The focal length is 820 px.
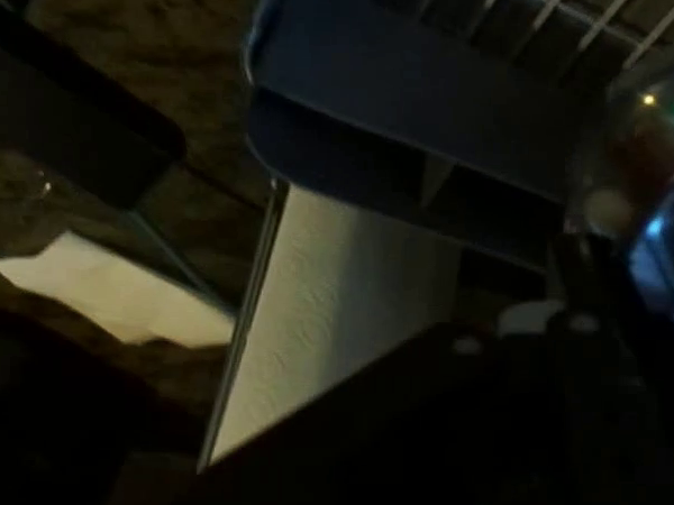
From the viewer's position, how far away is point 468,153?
0.40 meters

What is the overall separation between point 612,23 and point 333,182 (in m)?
0.18

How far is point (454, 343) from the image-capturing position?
11.9cm

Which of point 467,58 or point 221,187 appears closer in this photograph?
point 467,58

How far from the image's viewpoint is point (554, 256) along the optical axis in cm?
15.7

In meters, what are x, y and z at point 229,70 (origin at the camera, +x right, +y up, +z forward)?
(-0.072, 0.125, 0.573)

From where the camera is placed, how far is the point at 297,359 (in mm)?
544

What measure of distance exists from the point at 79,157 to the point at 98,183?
0.01m

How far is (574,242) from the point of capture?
0.16 metres

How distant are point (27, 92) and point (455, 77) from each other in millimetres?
209

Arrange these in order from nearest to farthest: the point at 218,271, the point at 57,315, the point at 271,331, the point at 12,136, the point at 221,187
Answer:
1. the point at 12,136
2. the point at 271,331
3. the point at 221,187
4. the point at 218,271
5. the point at 57,315

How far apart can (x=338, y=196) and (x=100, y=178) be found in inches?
4.58

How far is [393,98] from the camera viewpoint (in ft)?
1.30

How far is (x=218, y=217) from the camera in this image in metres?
0.74

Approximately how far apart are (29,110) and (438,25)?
22.2 cm

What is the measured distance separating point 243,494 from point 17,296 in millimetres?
868

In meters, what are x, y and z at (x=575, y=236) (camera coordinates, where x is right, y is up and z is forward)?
(0.048, 0.003, 0.162)

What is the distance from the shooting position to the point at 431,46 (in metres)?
0.44

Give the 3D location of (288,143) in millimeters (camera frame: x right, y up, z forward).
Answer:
(-23, 54, 409)

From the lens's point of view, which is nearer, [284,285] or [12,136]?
[12,136]

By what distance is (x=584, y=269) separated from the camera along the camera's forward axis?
147 millimetres

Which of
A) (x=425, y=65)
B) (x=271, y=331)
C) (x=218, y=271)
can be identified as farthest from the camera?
(x=218, y=271)

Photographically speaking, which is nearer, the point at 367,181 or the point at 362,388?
the point at 362,388
